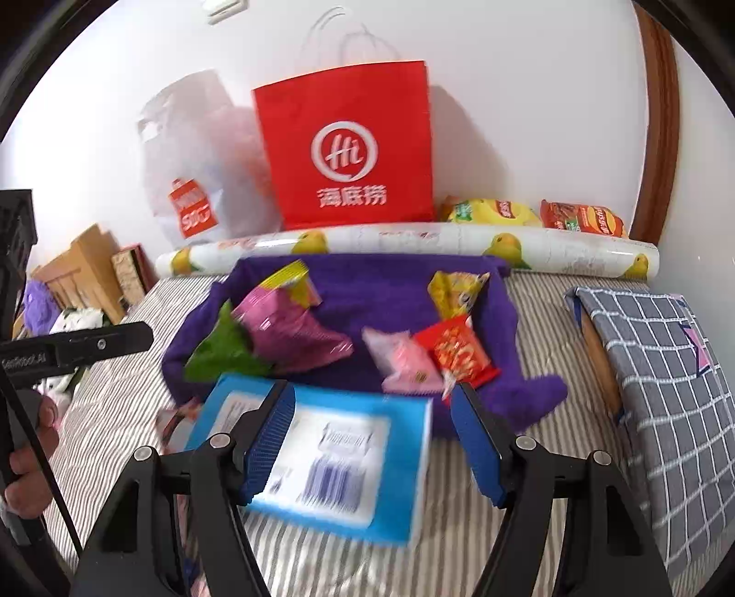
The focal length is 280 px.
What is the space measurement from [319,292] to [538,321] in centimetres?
26.2

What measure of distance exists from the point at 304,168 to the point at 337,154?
52 mm

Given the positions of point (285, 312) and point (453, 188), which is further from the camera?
point (453, 188)

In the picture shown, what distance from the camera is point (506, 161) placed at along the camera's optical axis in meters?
0.393

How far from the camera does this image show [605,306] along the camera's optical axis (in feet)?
0.757

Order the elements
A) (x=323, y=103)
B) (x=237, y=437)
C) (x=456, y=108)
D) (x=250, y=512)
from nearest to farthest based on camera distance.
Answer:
(x=237, y=437) < (x=250, y=512) < (x=323, y=103) < (x=456, y=108)

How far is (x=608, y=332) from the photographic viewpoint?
0.663 ft

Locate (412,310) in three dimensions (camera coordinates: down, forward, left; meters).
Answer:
(-0.002, 0.306, -0.043)

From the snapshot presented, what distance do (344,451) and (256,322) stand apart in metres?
0.141

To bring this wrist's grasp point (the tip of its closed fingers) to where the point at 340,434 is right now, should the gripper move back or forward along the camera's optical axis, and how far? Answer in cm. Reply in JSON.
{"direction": "forward", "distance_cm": 2.0}

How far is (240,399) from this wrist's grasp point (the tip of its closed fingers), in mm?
103

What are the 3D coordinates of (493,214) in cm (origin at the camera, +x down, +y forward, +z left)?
(-14.8, 38.2, -18.1)

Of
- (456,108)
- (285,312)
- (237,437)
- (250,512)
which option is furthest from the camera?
(456,108)

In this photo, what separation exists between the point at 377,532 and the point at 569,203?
0.570 metres

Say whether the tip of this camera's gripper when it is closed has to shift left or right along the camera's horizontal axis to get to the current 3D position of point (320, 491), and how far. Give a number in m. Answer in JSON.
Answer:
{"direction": "left", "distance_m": 0.029}

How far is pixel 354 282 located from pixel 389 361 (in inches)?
5.75

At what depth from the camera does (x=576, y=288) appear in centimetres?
26.0

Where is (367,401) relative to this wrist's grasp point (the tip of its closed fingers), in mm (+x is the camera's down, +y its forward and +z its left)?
(17, 36, 5)

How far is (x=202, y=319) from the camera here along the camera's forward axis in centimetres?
28.2

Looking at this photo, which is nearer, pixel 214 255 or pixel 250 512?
pixel 250 512

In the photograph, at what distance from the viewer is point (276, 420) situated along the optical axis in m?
0.089

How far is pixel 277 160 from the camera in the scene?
33.6 centimetres

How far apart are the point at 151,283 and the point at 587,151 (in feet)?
3.760

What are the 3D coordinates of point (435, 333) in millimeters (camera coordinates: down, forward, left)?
(19, 246, -54)

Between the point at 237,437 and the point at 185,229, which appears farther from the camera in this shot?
the point at 185,229

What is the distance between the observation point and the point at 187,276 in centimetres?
41.9

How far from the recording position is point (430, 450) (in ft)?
0.632
